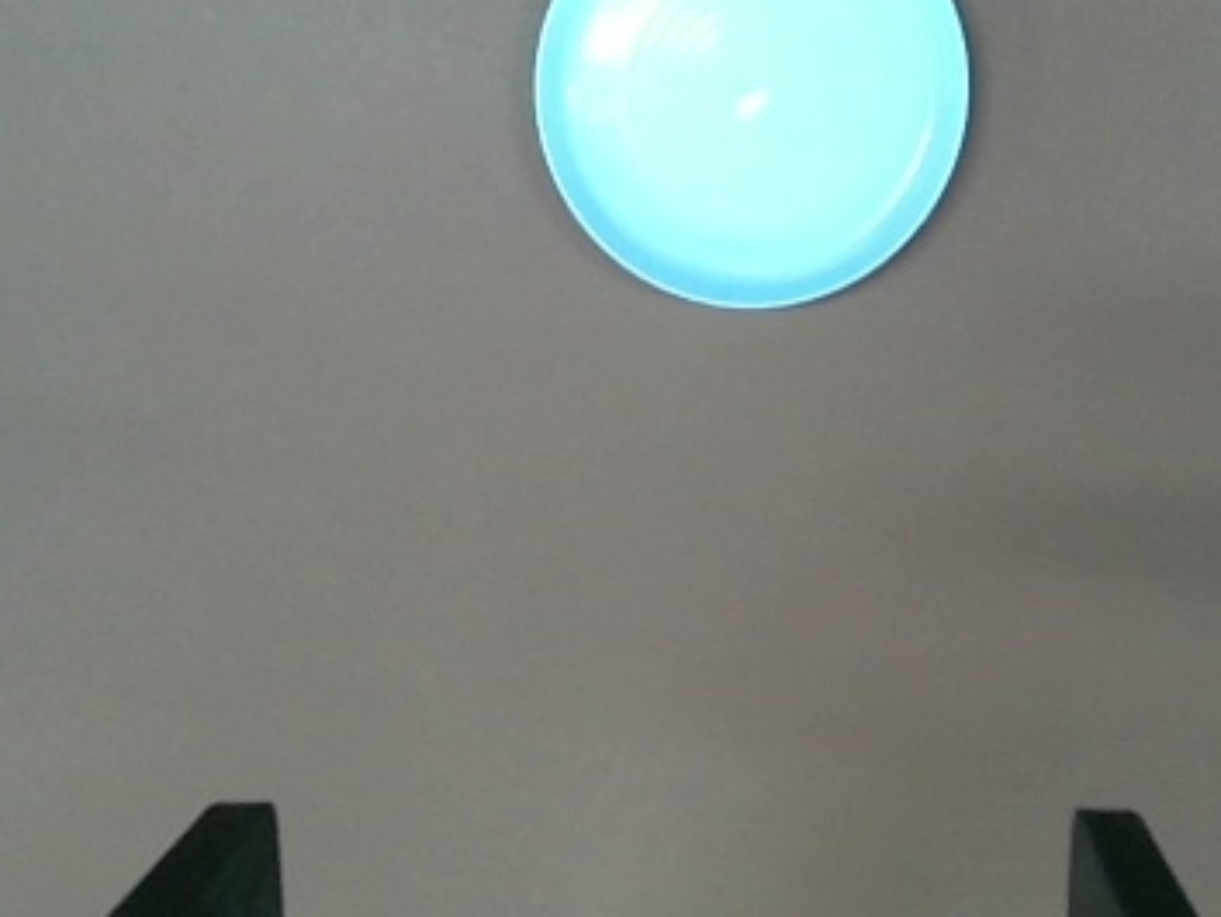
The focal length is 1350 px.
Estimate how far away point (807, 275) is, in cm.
59.5
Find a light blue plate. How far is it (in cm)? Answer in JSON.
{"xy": [752, 84], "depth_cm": 58.8}
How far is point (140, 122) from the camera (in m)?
0.614
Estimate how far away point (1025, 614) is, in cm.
62.3
